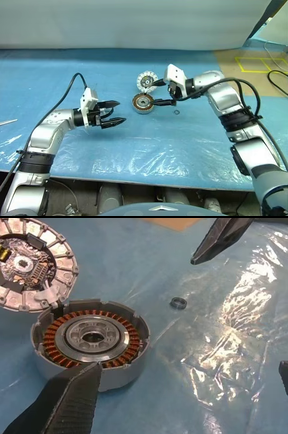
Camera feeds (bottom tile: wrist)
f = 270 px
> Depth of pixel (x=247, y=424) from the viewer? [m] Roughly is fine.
0.20 m.
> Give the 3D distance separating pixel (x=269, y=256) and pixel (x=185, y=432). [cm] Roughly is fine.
45 cm.
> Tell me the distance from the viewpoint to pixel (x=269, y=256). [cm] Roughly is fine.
52 cm.
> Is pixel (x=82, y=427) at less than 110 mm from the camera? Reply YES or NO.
YES.
